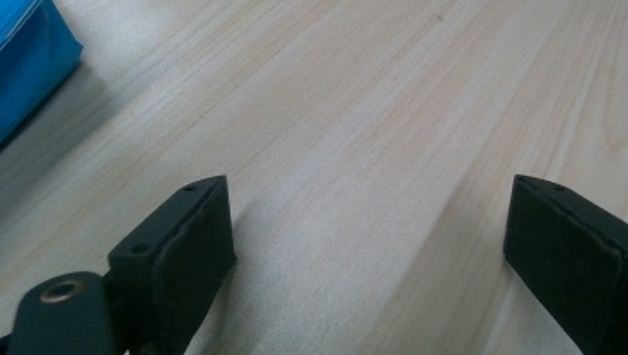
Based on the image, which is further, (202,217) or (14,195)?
(14,195)

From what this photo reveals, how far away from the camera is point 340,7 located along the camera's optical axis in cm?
15.5

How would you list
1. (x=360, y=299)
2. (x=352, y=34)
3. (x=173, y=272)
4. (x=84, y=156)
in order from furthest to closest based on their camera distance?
(x=352, y=34), (x=84, y=156), (x=360, y=299), (x=173, y=272)

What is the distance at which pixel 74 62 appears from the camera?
0.432 feet

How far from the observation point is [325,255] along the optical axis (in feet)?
0.341

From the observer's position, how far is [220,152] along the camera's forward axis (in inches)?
4.74

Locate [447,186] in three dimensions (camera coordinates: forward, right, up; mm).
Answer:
(114, 42, -3)

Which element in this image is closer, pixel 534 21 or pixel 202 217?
pixel 202 217

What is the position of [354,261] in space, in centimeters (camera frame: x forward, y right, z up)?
(10.3, 1.1, -2.4)

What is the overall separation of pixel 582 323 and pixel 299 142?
87 mm

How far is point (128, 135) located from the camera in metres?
0.124

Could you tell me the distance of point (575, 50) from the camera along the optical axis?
0.144 metres

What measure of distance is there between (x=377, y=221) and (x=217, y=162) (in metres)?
0.053

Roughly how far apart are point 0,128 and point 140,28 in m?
0.062

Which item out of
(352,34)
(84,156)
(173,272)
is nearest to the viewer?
(173,272)

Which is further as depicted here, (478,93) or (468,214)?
(478,93)

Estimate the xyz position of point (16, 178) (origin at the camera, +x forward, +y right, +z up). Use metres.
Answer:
(0.116, -0.090, 0.000)

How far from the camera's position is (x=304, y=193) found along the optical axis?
0.113 metres

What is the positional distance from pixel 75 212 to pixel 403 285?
0.315 feet

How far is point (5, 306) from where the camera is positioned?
0.098 metres

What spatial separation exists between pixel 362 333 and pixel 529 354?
1.68 inches

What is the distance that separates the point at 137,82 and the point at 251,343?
98mm

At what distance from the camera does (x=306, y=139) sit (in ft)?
0.403
